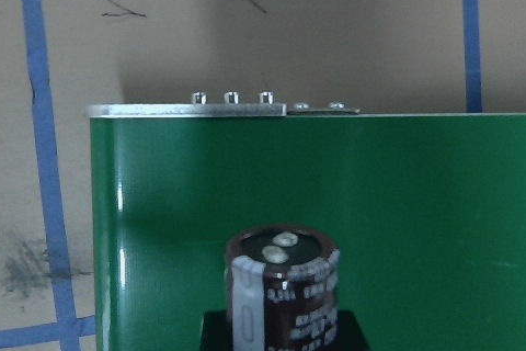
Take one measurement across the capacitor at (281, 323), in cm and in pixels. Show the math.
Actual size ≈ 3.0 cm
Opposite edges: (227, 323), (338, 323)
Size in the image = 338 − 227 = 111 px
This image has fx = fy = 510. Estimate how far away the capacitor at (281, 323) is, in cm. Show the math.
Depth = focal length × actual size ÷ size in the image = 510 × 3.0 ÷ 111 = 13.8 cm
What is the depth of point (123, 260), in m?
0.211
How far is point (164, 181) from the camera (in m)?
0.211
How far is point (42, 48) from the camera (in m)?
0.264
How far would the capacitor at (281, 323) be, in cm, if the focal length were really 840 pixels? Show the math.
Depth = focal length × actual size ÷ size in the image = 840 × 3.0 ÷ 111 = 22.7 cm
